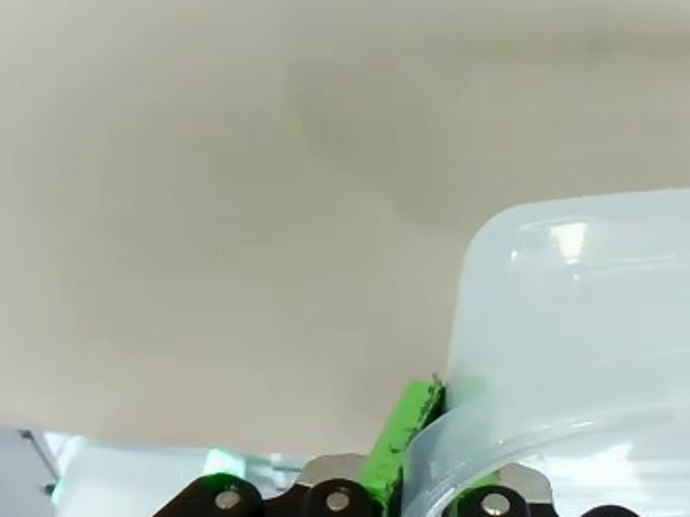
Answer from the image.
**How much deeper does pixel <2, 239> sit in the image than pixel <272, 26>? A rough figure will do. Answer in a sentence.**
The extra depth of pixel <2, 239> over pixel <272, 26> is 8 centimetres.

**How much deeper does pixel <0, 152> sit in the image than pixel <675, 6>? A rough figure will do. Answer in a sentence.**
The extra depth of pixel <0, 152> over pixel <675, 6> is 8 centimetres.

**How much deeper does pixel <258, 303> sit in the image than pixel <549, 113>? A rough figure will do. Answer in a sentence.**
The extra depth of pixel <258, 303> over pixel <549, 113> is 7 centimetres.

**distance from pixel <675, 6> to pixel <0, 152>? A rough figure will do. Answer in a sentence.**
Taking depth into account, pixel <675, 6> and pixel <0, 152> are 35 centimetres apart.

